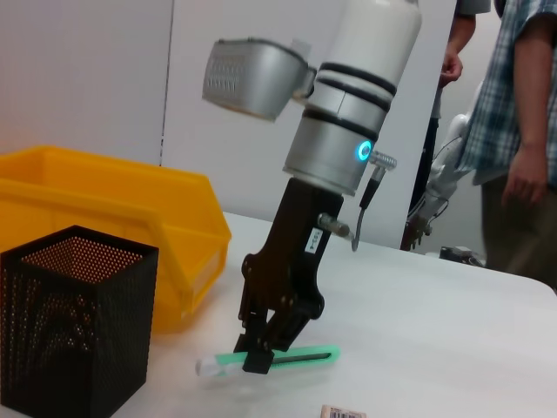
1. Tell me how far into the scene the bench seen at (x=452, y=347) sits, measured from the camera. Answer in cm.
about 52.6 cm
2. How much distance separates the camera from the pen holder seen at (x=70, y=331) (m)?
about 0.324 m
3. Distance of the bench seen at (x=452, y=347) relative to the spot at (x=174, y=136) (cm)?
about 52.4 cm
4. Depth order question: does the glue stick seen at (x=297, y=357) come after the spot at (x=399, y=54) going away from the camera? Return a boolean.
true
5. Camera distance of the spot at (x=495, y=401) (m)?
about 0.449 m
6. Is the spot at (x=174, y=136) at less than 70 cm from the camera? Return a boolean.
false
